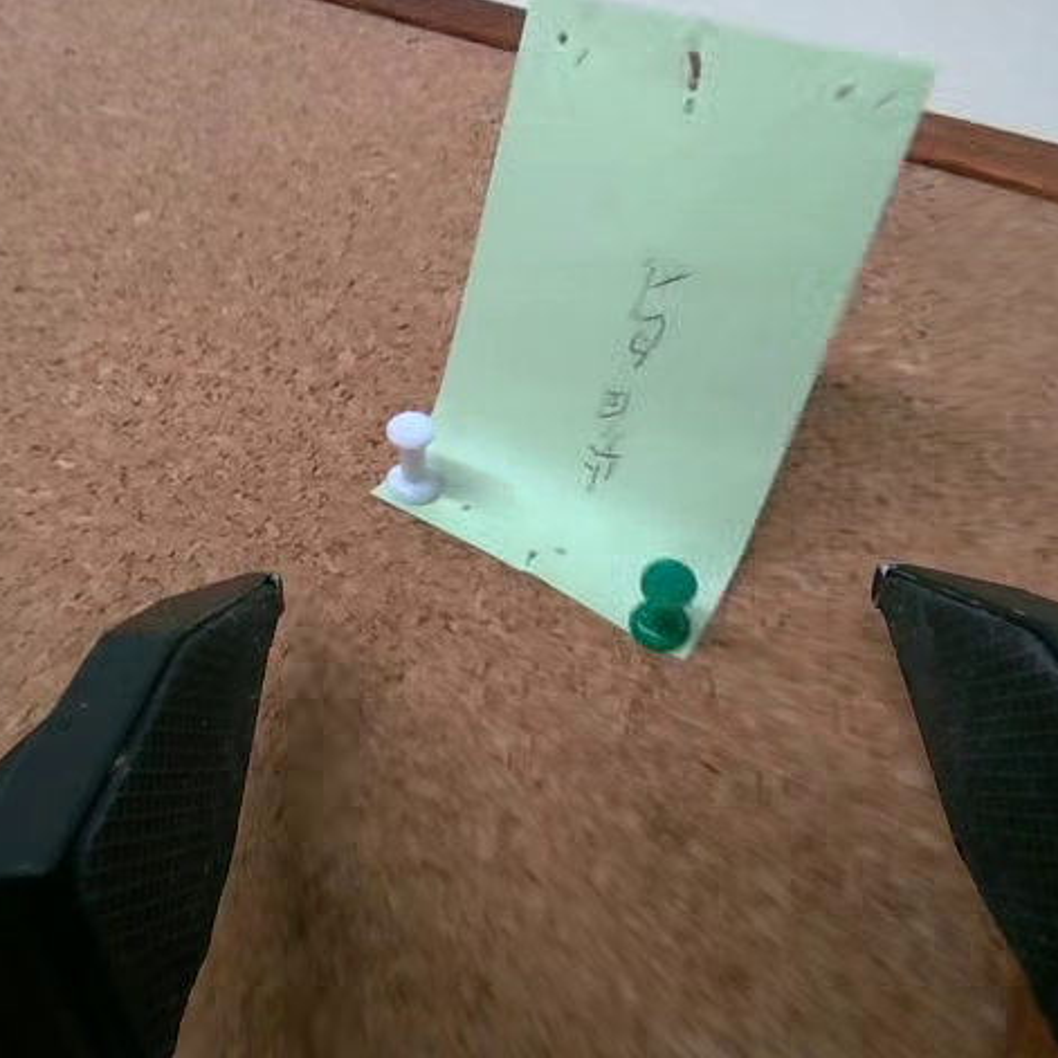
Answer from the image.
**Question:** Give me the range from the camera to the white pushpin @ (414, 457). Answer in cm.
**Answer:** Roughly 12.2 centimetres.

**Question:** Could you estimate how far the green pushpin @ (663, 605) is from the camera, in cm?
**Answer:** Roughly 10.7 centimetres.

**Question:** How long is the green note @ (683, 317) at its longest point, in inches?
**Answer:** Roughly 2.9 inches.

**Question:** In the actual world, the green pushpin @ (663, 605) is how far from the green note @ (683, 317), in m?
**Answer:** Roughly 0.038 metres.

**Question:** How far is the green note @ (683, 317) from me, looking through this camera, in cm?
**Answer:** Roughly 11.6 centimetres.

